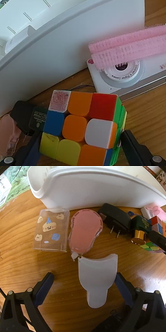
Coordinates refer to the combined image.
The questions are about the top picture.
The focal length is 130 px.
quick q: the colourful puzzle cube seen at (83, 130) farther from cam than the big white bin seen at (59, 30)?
No

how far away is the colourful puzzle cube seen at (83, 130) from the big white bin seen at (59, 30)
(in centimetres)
Straight line: 8.2 cm.

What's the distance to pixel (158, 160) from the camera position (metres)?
About 0.064 m from the camera.

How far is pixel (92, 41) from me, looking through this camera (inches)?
I'd estimate 5.1 in.

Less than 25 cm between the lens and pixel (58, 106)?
Yes

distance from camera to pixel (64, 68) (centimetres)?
Estimated at 15.6 cm.

